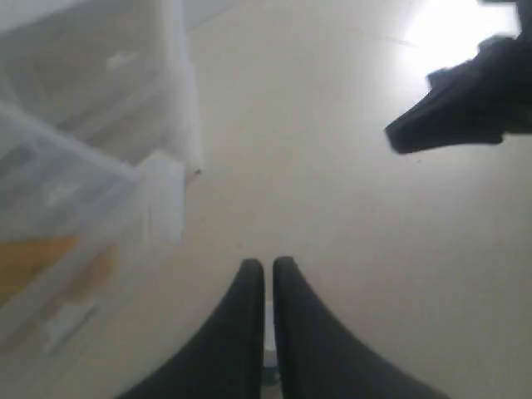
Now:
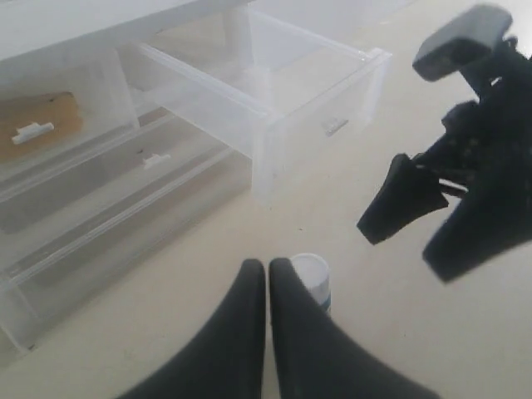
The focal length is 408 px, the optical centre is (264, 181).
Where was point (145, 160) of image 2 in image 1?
[45, 194]
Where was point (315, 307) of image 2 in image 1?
on the gripper
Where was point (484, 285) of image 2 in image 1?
[426, 305]
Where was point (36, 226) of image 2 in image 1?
out of view
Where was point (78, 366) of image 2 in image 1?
out of view
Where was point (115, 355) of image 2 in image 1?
out of view
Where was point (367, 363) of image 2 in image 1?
on the gripper
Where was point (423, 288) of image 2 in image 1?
[372, 315]
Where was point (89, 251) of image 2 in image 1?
out of view
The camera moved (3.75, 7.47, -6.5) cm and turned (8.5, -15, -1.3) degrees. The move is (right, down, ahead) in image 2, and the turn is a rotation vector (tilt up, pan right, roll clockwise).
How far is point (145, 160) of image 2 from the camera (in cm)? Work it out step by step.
Match in image 1: (45, 194)
Lens distortion: small
Corrected for the turn = (45, 194) rotated by (-8.5, 15, 1.3) degrees = (165, 248)
Disparity in y = 248 - 160 = 88 px
Pixels from centre = 248 - 181 = 67 px
Depth = (focal length · move down - pixels from centre · move ahead) / disparity = (408 · 7.47 - 67 · (-6.5)) / 88 = (3047.76 - (-435.5)) / 88 = 3483.26 / 88 = 39.6 cm
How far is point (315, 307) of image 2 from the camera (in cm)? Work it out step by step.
Match in image 1: it moves with the camera, so can't triangulate
Depth ≈ 8.6 cm
